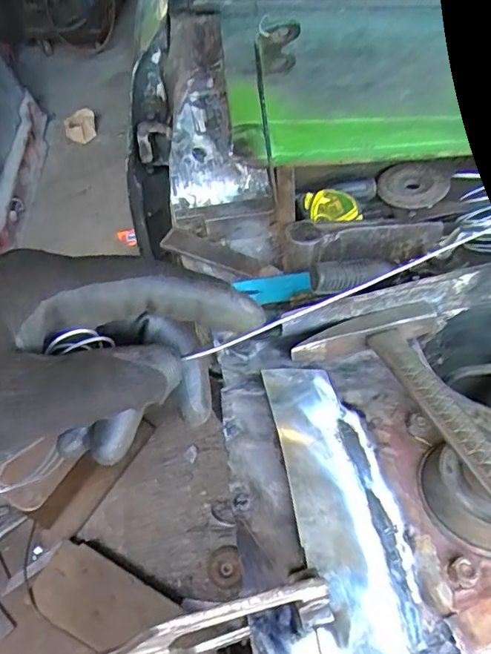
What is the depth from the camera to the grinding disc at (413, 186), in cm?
56.9
